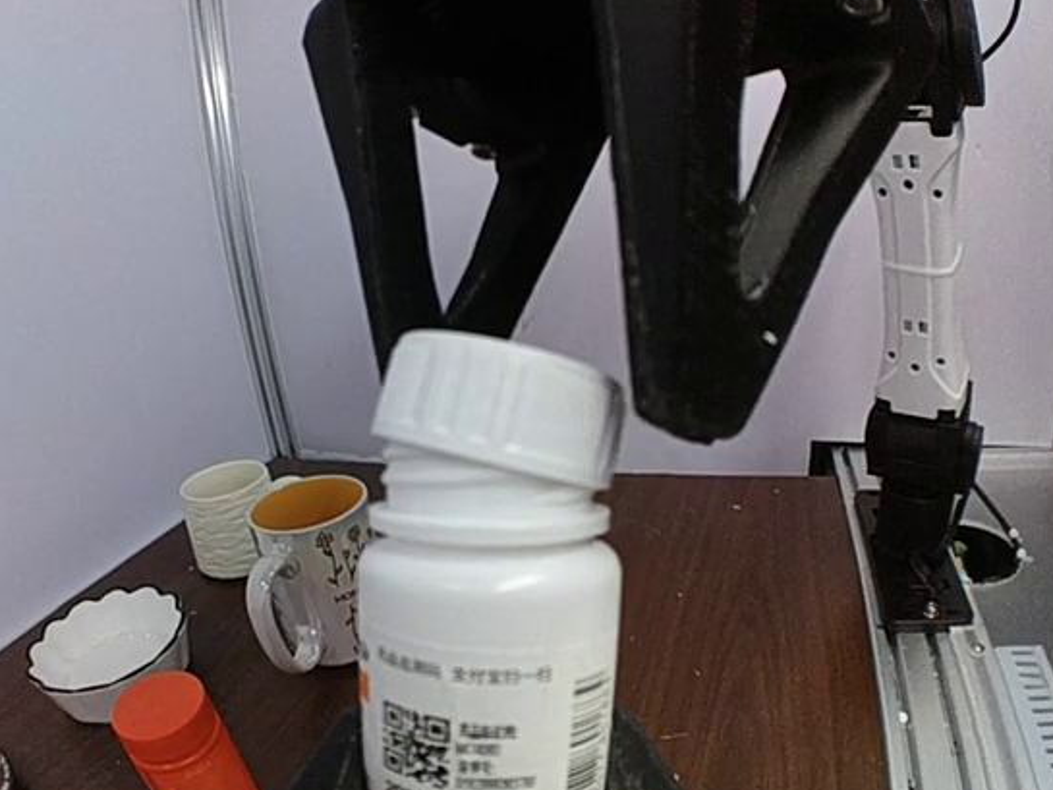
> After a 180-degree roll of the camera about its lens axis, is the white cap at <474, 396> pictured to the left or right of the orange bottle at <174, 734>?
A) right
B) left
B) left
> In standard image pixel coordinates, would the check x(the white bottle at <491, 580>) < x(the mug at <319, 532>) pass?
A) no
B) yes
A) no
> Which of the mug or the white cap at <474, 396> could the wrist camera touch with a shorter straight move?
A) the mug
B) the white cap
B) the white cap
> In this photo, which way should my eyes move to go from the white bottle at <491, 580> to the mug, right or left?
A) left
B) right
A) left
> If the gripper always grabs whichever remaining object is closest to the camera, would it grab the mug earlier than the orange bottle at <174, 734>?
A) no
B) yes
A) no
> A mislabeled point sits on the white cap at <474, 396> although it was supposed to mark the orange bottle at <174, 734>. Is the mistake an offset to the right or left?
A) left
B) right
B) right
